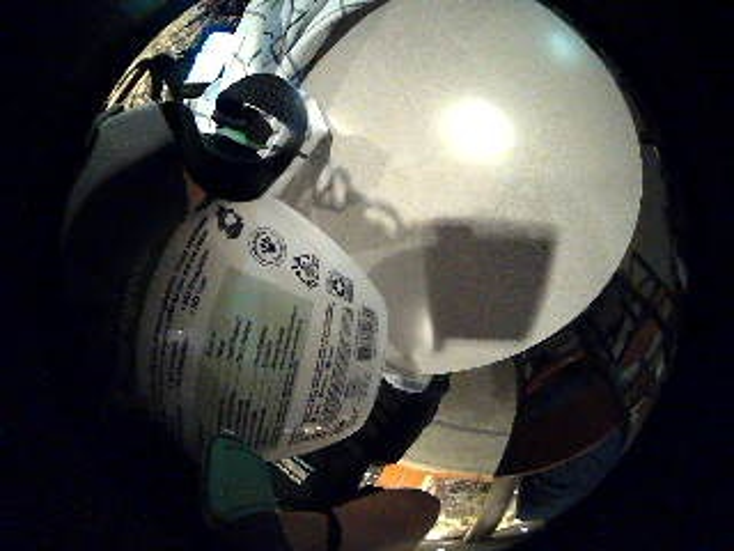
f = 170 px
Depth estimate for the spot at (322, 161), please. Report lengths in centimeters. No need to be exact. approx. 13 cm
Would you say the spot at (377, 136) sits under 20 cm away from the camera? yes
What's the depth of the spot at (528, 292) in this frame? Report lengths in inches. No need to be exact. approx. 4 in
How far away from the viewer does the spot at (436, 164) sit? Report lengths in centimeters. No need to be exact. approx. 9 cm
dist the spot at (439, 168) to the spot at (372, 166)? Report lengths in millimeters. approx. 47 mm
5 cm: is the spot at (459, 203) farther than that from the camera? yes
